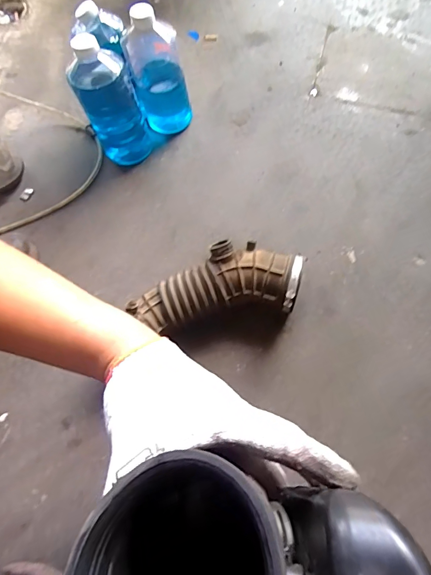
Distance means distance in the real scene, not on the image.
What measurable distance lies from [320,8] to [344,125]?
0.44 m

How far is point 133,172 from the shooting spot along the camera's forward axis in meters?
0.76

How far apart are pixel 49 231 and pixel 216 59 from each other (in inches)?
22.68

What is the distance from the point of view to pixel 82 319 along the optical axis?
31.6 cm

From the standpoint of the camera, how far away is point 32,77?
2.892 ft

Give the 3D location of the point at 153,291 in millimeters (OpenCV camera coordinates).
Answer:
(-96, -3, 604)

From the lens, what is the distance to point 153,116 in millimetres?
754

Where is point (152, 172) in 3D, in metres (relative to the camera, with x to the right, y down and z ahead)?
(-0.133, -0.256, 0.759)

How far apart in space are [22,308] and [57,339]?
1.48 inches

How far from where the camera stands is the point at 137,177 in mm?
757

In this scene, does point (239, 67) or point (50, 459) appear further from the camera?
point (239, 67)

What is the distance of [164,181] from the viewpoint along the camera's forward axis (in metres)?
0.75

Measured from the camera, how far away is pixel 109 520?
0.631 ft

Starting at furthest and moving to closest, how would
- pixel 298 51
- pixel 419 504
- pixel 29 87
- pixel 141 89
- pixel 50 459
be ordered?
pixel 29 87 → pixel 298 51 → pixel 141 89 → pixel 50 459 → pixel 419 504

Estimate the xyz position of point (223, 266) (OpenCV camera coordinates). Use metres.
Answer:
(0.015, -0.041, 0.578)

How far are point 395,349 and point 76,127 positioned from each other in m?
0.79

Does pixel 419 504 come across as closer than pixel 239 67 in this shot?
Yes

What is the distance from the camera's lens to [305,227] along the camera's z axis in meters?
0.67

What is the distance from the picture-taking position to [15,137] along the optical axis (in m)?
0.81

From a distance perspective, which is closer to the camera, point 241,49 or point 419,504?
point 419,504

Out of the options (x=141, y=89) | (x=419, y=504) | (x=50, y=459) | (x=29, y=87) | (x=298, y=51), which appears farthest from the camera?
(x=29, y=87)

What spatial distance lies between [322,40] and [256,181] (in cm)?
48.5

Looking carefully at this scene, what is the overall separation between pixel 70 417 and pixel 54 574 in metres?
0.18
